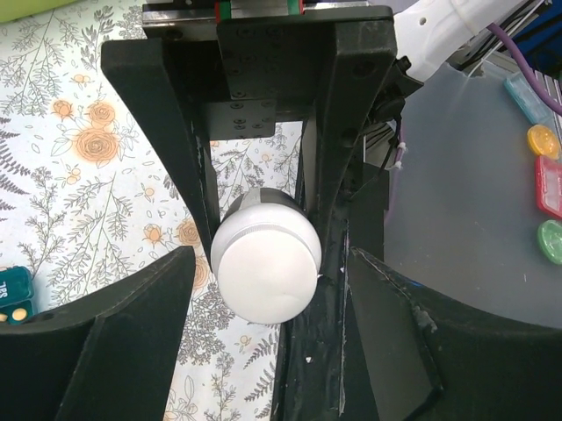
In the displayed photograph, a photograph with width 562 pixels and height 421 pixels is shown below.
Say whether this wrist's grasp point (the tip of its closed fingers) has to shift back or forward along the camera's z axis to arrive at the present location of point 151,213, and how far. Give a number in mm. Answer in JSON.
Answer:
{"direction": "forward", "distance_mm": 218}

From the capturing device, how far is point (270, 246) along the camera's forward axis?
130 millimetres

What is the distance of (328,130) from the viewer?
0.14m

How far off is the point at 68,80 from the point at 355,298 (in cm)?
41.1

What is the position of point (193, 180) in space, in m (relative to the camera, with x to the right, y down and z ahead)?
(-0.036, -0.015, 0.155)

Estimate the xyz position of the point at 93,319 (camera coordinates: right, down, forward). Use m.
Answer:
(-0.038, 0.022, 0.071)

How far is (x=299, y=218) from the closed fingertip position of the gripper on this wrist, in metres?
0.02

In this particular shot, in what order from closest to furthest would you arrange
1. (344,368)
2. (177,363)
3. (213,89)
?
1. (213,89)
2. (177,363)
3. (344,368)

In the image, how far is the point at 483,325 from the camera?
0.07 meters

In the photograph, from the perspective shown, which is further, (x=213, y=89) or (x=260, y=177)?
(x=260, y=177)

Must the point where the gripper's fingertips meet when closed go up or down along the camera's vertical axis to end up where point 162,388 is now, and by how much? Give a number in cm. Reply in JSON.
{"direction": "down", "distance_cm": 3.7}

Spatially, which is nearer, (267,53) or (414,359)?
(414,359)

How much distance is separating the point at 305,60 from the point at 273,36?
0.064 feet

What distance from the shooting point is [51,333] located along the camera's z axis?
0.176 feet

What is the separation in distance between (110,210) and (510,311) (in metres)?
0.55

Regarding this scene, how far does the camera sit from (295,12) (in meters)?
0.11

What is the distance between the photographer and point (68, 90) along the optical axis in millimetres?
383

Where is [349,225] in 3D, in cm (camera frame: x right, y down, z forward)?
(9.8, 1.6, 44.6)

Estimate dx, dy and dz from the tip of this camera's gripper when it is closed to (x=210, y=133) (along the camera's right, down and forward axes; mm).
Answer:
(-35, -63, 45)

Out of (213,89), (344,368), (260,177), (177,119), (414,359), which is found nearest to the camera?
(414,359)

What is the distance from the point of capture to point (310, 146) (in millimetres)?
173

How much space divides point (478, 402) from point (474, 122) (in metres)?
0.67

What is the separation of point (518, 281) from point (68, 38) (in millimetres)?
702

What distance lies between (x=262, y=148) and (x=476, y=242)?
35.4 cm

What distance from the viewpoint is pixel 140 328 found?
89 mm

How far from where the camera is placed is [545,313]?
0.52 metres

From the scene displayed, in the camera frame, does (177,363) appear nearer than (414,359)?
No
